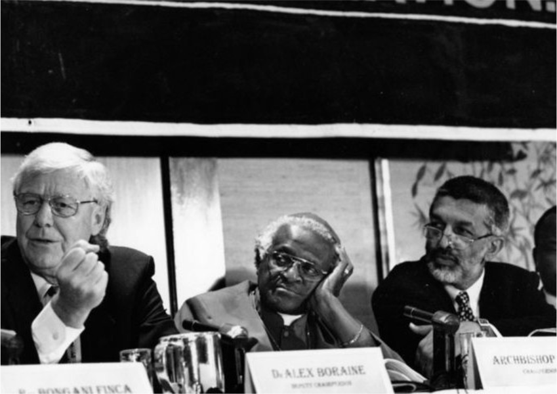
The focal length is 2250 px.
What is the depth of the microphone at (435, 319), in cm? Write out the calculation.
Edge pixels: (403, 310), (459, 325)
Actual span across the view ≈ 12.9 cm
Apparent span = √((459 − 403)² + (325 − 310)²) = 58 px
Distance = focal length × actual span ÷ apparent span = 2250 × 12.9 ÷ 58 = 500.4 cm
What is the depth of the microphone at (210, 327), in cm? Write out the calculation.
Edge pixels: (182, 325), (247, 333)
Actual span across the view ≈ 13.8 cm
Apparent span = √((247 − 182)² + (333 − 325)²) = 65 px
Distance = focal length × actual span ÷ apparent span = 2250 × 13.8 ÷ 65 = 477.7 cm
